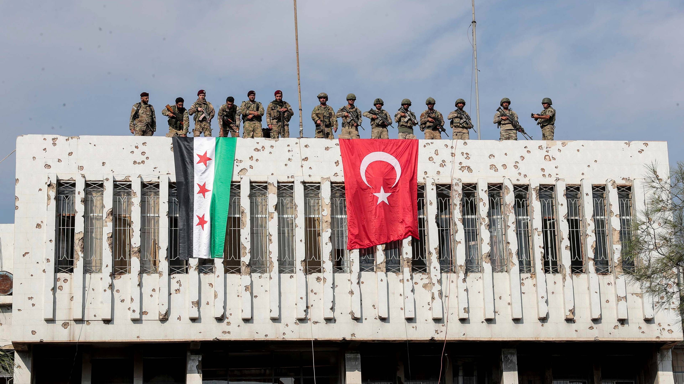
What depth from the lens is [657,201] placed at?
1024 inches

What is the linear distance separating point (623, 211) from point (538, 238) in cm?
294

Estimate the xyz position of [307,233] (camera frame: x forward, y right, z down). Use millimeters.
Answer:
(27141, -1020, 1228)

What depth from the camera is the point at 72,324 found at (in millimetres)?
25484

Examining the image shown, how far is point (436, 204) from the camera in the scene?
90.5 ft

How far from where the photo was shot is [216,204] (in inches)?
1054

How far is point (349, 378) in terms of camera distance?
2709cm

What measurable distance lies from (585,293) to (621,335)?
159 cm

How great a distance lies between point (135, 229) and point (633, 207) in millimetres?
15129

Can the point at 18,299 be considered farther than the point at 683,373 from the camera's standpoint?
No

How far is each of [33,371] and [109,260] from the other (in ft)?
13.3

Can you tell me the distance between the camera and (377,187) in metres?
27.5

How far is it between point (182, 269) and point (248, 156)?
154 inches

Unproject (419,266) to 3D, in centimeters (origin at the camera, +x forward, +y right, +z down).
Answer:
(2733, 232, 224)

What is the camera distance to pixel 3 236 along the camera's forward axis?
27.8 metres

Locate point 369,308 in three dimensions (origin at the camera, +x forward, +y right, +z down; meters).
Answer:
(26.56, 0.81, 3.42)

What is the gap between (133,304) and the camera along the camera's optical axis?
2567 cm

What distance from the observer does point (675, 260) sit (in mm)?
25094

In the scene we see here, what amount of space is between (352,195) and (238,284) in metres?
4.30
